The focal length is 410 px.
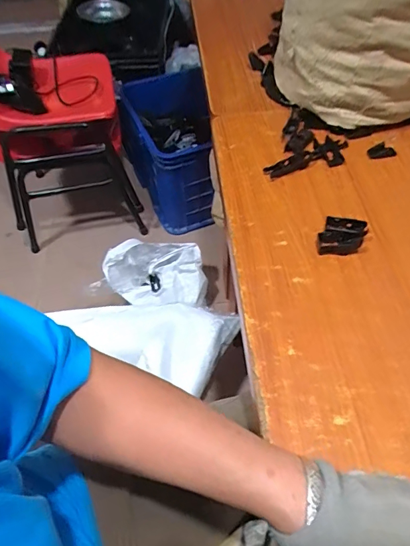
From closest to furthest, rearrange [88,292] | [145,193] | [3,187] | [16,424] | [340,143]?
1. [16,424]
2. [340,143]
3. [88,292]
4. [3,187]
5. [145,193]

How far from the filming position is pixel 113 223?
4.524ft

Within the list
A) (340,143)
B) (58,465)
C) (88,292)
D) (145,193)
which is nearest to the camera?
(58,465)

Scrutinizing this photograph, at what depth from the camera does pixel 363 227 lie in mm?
502

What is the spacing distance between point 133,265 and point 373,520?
0.91m

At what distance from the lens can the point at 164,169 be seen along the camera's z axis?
1.14 metres

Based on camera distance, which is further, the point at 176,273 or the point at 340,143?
the point at 176,273

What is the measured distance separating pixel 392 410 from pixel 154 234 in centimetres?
105.9

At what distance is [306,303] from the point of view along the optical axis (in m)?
0.45

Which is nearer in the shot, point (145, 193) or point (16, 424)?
point (16, 424)

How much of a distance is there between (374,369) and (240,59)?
68.0 centimetres

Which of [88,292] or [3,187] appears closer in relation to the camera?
[88,292]

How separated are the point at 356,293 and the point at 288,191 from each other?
6.98 inches

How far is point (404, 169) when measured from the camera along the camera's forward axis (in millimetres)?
588

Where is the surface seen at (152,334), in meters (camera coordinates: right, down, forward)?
(-0.114, 0.136, 0.905)

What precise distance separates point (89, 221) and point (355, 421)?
1155 mm

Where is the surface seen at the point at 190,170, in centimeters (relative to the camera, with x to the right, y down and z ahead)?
(-4.0, -28.6, 115.0)

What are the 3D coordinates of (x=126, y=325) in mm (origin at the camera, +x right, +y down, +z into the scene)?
(-176, 117, 922)

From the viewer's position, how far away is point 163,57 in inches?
66.39

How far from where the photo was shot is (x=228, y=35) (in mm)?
893

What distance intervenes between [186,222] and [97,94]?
44.7cm

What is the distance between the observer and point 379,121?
0.62 metres

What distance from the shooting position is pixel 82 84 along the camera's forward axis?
3.649 feet
